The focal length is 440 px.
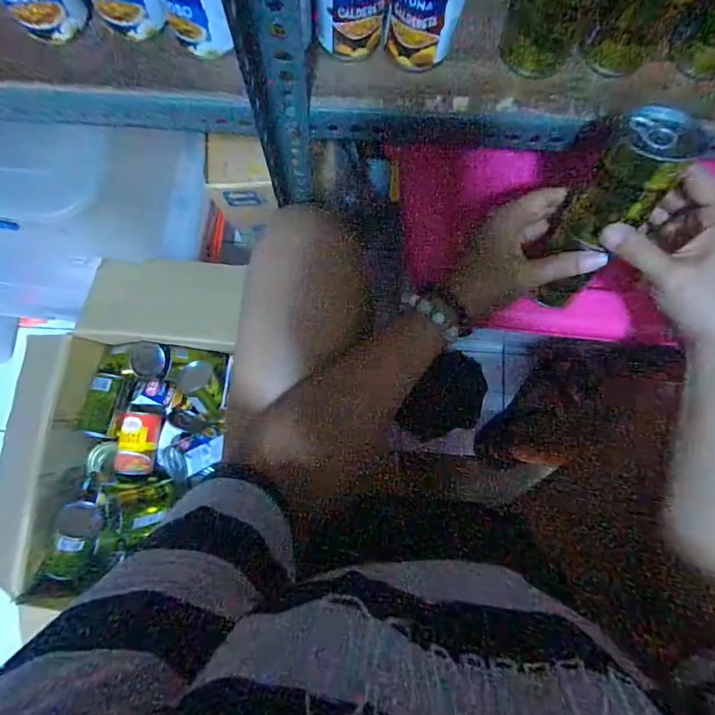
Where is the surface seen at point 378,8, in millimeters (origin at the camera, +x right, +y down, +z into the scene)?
(13, -247, 293)

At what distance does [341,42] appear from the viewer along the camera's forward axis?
0.312 m

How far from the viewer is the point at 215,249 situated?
2.410 feet

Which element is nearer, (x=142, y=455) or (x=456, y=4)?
(x=456, y=4)

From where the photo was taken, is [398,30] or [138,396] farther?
[138,396]

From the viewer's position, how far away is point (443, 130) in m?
0.348

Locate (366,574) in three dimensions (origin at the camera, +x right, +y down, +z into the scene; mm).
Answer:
(3, 129, 273)

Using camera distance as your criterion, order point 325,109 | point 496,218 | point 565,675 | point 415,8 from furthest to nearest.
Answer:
point 496,218 > point 325,109 > point 415,8 > point 565,675

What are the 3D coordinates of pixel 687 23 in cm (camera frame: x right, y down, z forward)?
(24.7, -25.5, 33.0)

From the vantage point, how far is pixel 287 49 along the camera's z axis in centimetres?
31.4

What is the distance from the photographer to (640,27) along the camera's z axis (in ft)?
1.096

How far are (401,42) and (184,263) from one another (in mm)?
511

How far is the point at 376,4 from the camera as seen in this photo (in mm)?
290

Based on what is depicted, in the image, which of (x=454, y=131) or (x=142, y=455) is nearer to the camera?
(x=454, y=131)

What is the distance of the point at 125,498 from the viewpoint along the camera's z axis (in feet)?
1.945

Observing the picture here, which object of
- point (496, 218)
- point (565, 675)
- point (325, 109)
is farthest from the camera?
point (496, 218)

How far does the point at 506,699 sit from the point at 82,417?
0.599 metres

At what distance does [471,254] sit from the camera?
1.243ft

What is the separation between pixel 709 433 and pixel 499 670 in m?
0.221

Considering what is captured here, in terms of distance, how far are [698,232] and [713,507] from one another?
7.48 inches

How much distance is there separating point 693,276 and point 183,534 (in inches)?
14.67

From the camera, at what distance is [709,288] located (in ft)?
1.017

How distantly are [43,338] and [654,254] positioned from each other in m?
0.690
